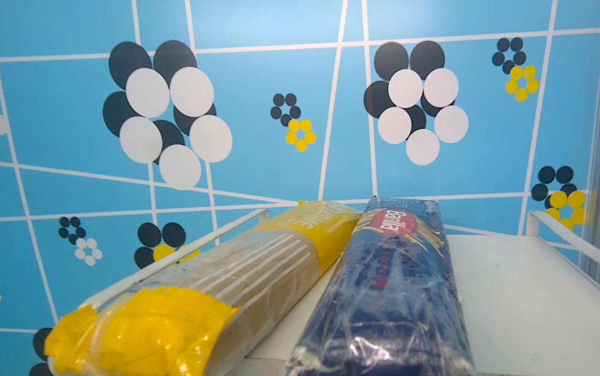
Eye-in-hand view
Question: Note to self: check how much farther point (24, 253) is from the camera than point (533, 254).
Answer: 0.309 m

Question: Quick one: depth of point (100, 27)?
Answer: 0.468 m

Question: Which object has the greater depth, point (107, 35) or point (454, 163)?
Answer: Point (107, 35)

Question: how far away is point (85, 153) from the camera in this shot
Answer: 0.499 m

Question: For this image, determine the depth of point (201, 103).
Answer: 0.451 m

